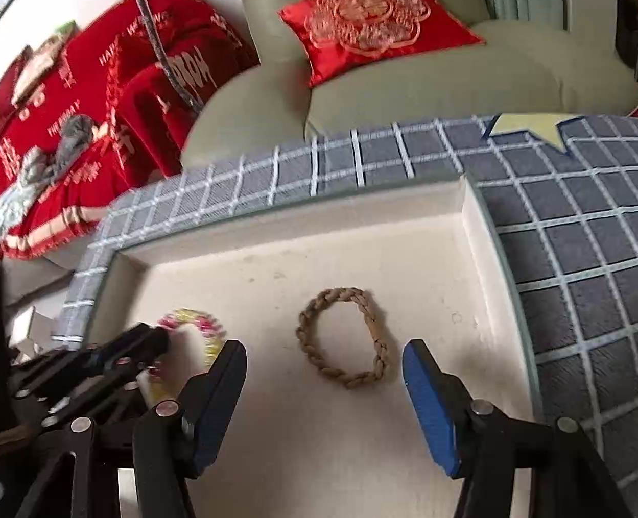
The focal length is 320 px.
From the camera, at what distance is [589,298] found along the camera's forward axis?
132mm

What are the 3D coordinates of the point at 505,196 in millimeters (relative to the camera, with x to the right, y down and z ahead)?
(131, -45, 191)

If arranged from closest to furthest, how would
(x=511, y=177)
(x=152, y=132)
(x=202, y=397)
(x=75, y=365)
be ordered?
(x=202, y=397) < (x=75, y=365) < (x=511, y=177) < (x=152, y=132)

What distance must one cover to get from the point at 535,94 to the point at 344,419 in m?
0.565

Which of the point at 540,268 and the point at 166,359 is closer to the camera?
the point at 540,268

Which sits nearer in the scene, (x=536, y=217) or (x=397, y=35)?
(x=536, y=217)

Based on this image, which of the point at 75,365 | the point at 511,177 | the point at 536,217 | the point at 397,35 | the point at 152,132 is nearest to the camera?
the point at 75,365

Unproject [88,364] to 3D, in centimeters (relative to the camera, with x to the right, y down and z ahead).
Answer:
(-14.7, 6.6, 15.2)

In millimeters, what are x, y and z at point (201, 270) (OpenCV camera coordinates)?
(-92, 8, 233)

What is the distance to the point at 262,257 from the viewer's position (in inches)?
8.65

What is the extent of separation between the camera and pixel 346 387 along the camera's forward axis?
149 mm

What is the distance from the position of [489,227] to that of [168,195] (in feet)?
1.054

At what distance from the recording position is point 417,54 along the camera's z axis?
1.764 ft

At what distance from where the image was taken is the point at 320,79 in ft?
2.011

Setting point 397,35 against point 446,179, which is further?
point 397,35

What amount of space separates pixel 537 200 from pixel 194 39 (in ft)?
3.898

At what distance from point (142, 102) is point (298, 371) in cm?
74.6

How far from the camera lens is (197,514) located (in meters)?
0.128

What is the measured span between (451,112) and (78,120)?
4.888 feet

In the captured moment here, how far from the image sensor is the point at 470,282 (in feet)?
0.538

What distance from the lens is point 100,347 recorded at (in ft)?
0.525

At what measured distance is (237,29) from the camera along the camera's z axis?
110.3 cm

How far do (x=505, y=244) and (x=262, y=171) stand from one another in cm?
22.1
